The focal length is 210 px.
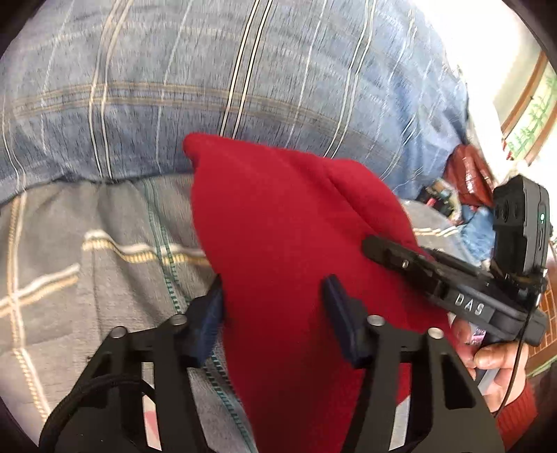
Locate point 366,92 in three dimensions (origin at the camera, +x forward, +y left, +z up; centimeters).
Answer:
(25.5, -13.6, 20.3)

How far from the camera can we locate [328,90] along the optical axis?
23.4 centimetres

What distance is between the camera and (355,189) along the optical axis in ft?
0.58

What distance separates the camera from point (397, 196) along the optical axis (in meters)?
0.45

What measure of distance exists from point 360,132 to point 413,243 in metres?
0.21

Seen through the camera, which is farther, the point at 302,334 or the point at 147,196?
the point at 147,196

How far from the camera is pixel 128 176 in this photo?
202 mm

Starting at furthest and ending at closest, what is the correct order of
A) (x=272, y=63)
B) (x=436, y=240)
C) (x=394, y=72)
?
(x=436, y=240) → (x=394, y=72) → (x=272, y=63)

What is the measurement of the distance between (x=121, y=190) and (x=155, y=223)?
0.223 feet

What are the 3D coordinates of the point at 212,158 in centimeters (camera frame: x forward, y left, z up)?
(15.9, 5.0, 5.5)

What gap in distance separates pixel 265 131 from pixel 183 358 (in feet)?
0.79

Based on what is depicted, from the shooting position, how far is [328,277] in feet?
0.36

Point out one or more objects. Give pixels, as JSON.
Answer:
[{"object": "red garment", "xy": [278, 223]}]

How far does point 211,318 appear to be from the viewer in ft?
0.28

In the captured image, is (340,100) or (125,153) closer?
(125,153)

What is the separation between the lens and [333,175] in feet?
0.60

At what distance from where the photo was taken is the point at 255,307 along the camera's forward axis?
0.11 m

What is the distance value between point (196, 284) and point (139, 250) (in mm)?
60
